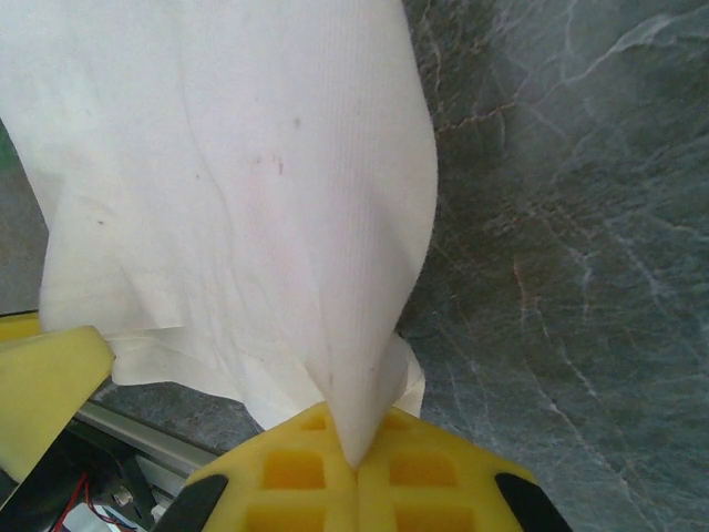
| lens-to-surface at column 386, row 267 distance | 79mm |
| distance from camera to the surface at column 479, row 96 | 78mm |
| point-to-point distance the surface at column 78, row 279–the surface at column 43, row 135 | 52mm |
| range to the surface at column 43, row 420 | 117mm |
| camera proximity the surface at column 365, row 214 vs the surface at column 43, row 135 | The surface at column 365, row 214 |
